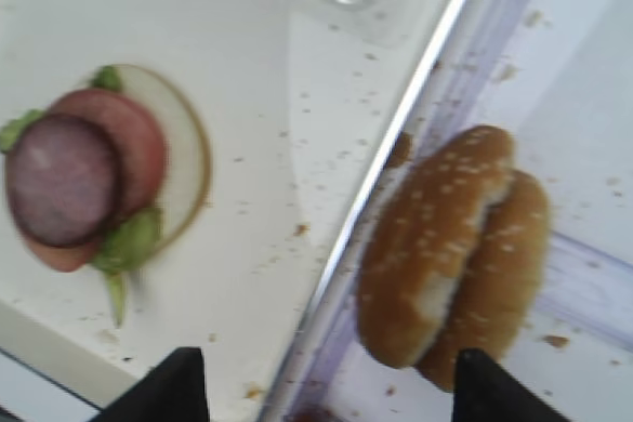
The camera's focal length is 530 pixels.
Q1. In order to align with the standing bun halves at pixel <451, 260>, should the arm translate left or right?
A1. right

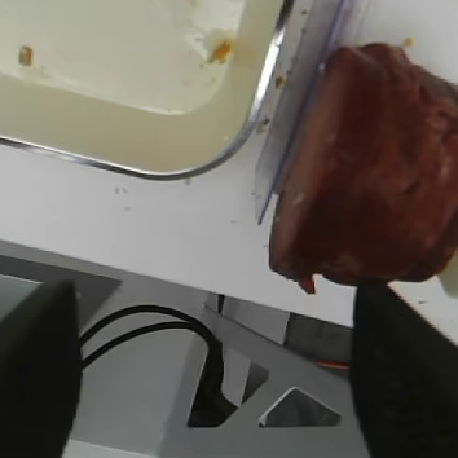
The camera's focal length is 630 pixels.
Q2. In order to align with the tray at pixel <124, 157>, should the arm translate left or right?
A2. left

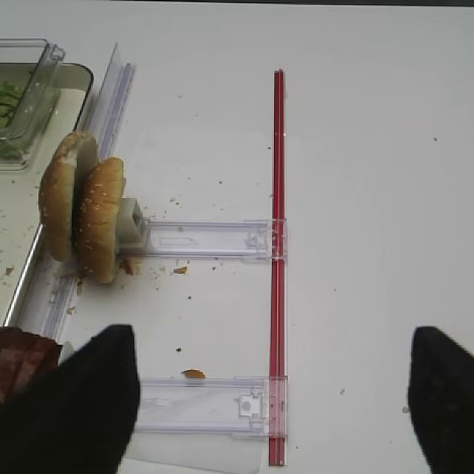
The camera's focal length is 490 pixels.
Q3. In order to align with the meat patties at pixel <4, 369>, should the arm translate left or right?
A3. left

